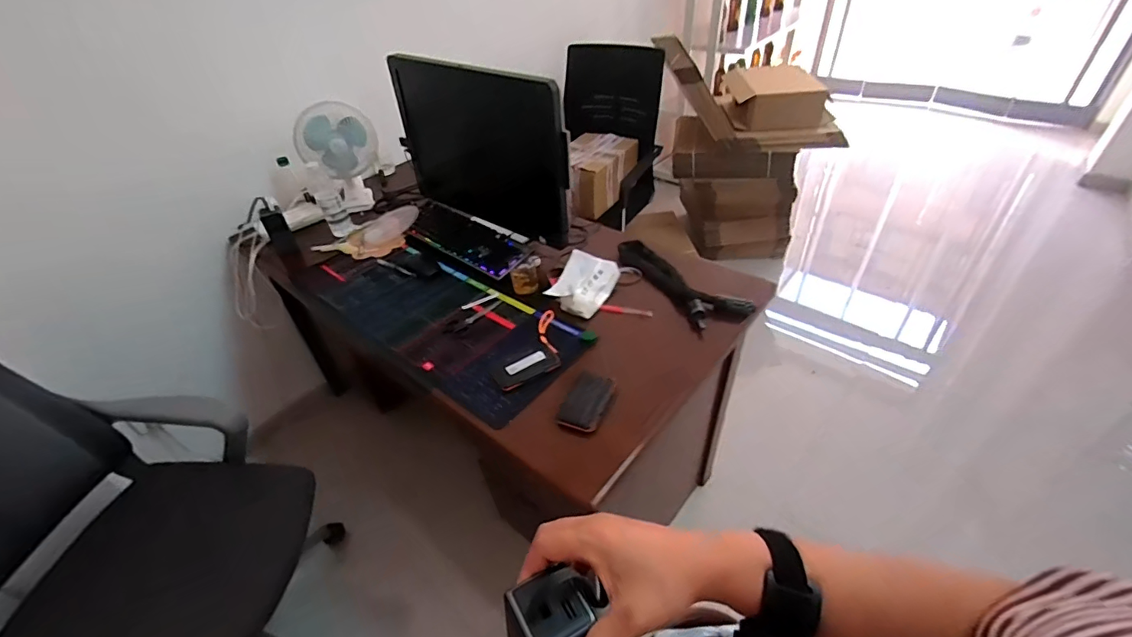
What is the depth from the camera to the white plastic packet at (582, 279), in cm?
112.4
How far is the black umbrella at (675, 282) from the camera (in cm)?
112.6
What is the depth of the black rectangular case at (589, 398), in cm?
87.3
